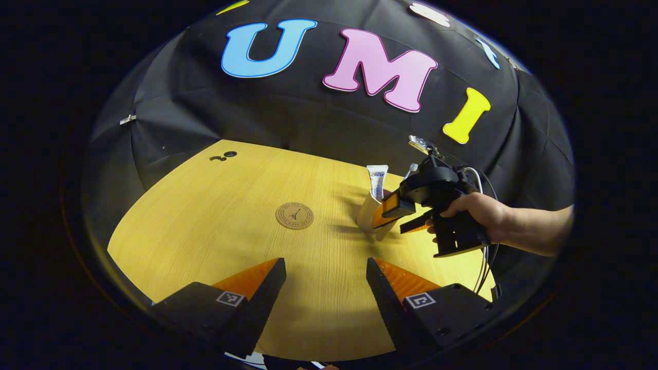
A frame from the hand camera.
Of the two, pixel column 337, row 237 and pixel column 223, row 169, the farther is pixel column 223, row 169.
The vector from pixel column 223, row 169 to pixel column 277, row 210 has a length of 10.2 in.
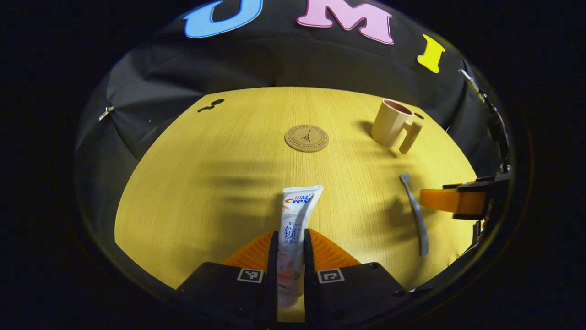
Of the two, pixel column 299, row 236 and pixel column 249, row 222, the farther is pixel column 249, row 222.
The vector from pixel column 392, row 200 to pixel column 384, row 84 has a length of 21.3 in.
